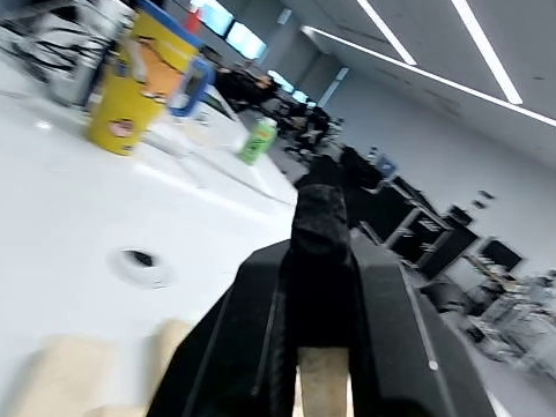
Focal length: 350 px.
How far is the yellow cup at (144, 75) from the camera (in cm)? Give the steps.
Physical span ≈ 20.7 cm
Edges: (109, 151), (172, 18)
Span in the image = √((172 - 109)² + (151 - 18)²) = 147 px
Depth = focal length · physical span / span in the image = 350 · 20.7 / 147 = 49.3 cm
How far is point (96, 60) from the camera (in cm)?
50.2
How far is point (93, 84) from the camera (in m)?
0.509
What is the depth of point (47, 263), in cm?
28.3
